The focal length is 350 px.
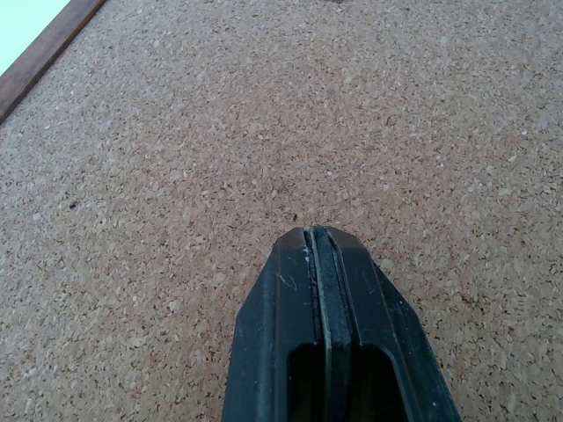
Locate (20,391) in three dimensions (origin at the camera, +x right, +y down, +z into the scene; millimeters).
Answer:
(-74, 51, 98)

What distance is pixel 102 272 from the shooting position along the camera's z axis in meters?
0.111

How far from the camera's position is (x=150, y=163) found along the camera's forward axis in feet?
0.424

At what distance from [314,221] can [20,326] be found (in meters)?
0.097

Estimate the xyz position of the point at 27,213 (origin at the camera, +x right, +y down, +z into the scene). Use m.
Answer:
(-0.093, 0.000, 0.125)

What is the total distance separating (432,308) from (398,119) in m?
0.068

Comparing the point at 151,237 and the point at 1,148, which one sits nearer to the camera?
the point at 151,237

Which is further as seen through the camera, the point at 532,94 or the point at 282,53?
the point at 282,53

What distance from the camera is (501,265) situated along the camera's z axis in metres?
0.100

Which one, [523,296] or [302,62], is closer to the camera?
[523,296]

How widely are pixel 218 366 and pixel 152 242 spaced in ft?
0.149

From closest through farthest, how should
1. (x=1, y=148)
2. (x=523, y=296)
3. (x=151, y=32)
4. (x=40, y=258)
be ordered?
(x=523, y=296) < (x=40, y=258) < (x=1, y=148) < (x=151, y=32)

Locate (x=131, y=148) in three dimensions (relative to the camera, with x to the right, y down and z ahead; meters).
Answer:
(-0.058, -0.025, 0.134)

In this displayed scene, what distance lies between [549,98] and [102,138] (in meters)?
0.169

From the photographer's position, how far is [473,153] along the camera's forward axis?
4.61 inches

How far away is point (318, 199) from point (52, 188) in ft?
0.325

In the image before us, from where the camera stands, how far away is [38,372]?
10.0 centimetres

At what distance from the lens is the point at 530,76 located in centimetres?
12.9

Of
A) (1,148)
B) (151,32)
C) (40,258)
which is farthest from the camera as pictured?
(151,32)

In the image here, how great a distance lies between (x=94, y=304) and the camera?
0.351 feet

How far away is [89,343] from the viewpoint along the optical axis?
0.102 meters

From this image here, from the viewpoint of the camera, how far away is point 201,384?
0.307 feet
